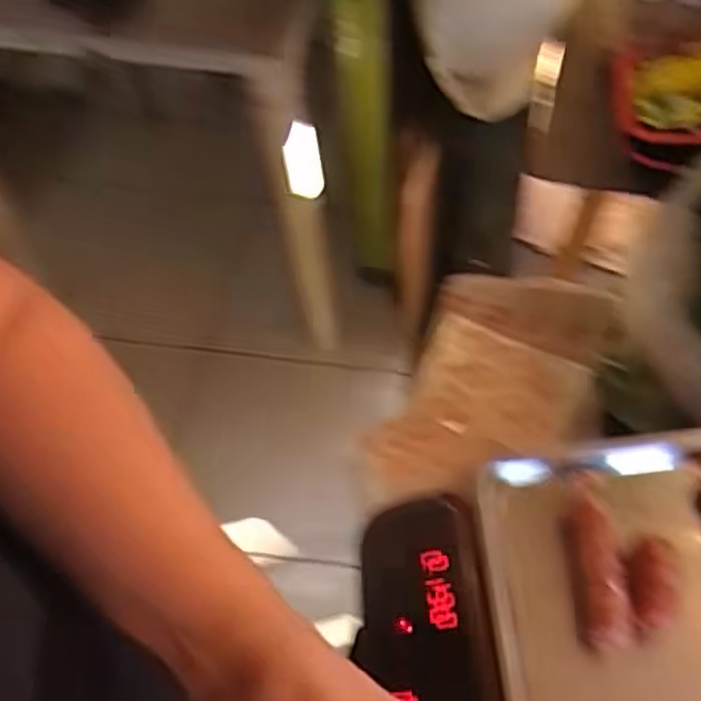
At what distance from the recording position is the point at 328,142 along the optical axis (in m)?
1.41

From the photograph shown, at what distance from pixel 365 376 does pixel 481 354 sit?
750 millimetres

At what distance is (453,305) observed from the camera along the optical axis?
0.81 meters

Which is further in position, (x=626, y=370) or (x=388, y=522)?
(x=626, y=370)

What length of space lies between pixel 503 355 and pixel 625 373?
123 mm

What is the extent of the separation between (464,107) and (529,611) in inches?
25.01

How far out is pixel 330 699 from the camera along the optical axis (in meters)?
0.32

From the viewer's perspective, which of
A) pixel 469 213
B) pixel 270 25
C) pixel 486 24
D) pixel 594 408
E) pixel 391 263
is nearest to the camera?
pixel 594 408

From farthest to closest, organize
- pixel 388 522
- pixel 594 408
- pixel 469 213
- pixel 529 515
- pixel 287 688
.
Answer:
pixel 469 213, pixel 594 408, pixel 388 522, pixel 529 515, pixel 287 688

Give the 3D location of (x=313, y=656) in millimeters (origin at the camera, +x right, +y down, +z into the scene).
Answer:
(-13, 123, 324)

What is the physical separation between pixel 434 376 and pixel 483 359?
5.2 centimetres

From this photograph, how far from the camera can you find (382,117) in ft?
4.15

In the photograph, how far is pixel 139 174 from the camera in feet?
6.07

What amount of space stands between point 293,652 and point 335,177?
1.21m

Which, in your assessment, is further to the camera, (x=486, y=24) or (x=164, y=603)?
(x=486, y=24)

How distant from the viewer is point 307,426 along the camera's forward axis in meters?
1.56

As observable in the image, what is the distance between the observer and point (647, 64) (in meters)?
0.72

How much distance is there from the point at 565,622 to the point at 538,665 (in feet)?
0.11

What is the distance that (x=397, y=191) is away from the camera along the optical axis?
4.475ft

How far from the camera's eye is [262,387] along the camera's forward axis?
1593 millimetres

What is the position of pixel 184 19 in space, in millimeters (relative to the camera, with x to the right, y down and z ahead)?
(-210, -435, 1082)

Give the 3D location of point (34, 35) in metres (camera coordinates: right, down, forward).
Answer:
(-0.389, -0.399, 1.073)

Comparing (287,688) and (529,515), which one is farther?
(529,515)
